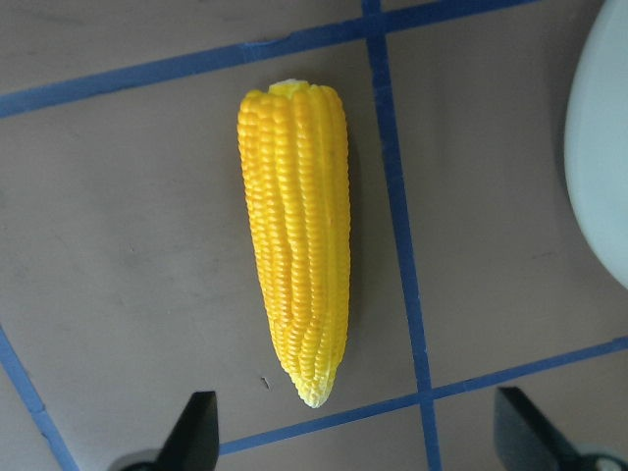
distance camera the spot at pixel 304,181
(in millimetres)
Maybe 203 mm.
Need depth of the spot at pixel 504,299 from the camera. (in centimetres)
Depth: 29.2 cm.
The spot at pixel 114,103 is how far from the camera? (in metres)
Somewhere near 0.223 m.
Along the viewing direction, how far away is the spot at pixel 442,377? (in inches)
It's 12.1 in away.
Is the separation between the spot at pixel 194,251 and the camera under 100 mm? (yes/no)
No
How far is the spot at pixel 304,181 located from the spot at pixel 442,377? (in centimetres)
My estimate is 18.4 cm.
